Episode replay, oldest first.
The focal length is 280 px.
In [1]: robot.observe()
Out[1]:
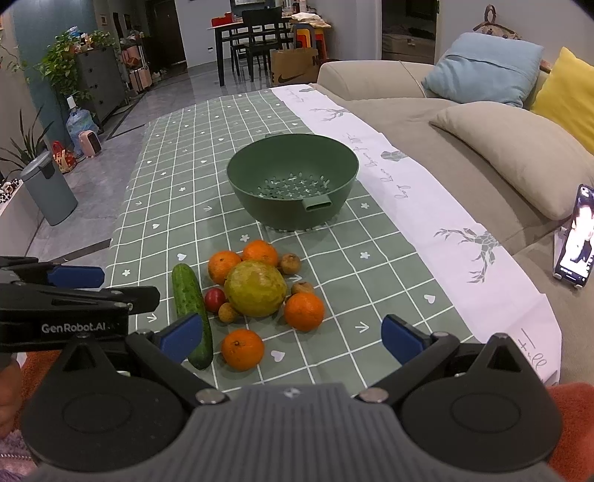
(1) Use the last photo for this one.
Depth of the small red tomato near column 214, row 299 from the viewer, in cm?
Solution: It's roughly 31.6 cm from the lens.
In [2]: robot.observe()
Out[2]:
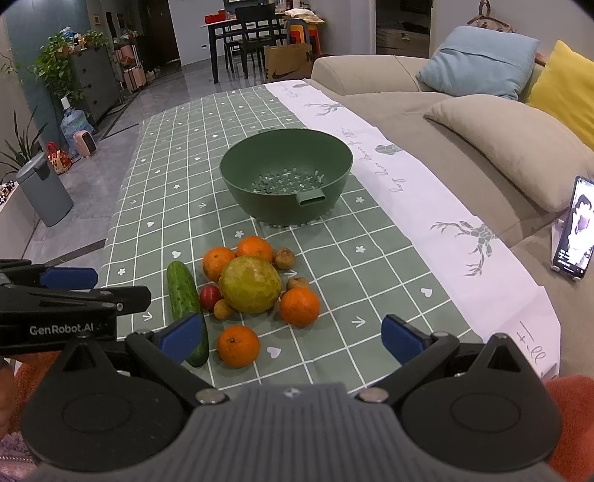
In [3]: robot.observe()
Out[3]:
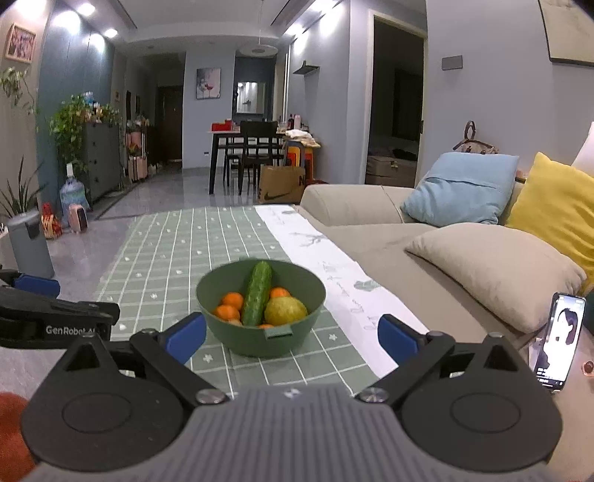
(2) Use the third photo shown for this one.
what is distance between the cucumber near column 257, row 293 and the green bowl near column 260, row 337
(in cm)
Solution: About 11.9 cm, straight-line.
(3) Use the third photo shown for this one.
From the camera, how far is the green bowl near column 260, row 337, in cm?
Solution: The camera is 33.1 cm from the green bowl near column 260, row 337.
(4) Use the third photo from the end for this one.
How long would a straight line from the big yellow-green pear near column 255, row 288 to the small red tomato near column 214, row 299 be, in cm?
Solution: Roughly 6.7 cm.
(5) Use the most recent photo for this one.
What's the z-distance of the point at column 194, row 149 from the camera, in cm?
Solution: The point at column 194, row 149 sits about 457.0 cm away.
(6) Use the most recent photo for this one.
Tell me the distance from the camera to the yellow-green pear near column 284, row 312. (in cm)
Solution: Roughly 39.9 cm from the viewpoint.
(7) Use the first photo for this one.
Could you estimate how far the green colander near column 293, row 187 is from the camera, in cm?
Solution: Maybe 48.5 cm.
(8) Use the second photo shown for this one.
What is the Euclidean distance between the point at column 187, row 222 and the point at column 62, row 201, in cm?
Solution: I get 142.9 cm.
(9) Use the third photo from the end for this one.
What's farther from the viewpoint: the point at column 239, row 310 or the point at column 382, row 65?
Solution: I'd go with the point at column 382, row 65.
